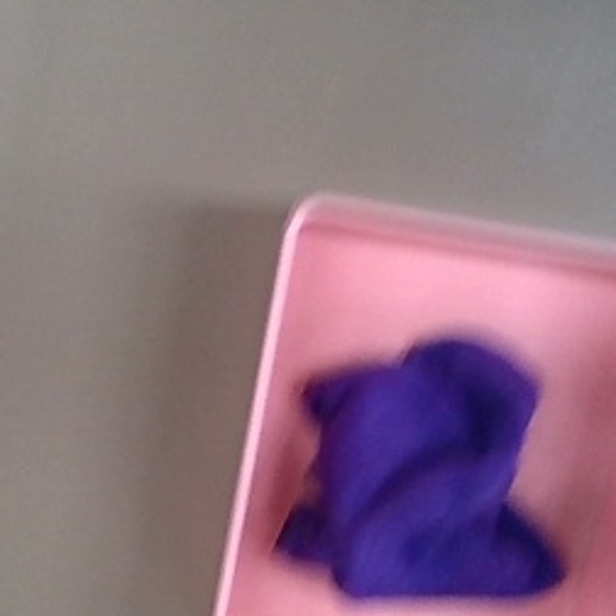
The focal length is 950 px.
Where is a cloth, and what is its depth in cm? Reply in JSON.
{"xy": [421, 470], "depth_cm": 52.5}
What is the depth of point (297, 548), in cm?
57.9
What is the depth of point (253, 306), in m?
0.553
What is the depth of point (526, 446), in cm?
57.1
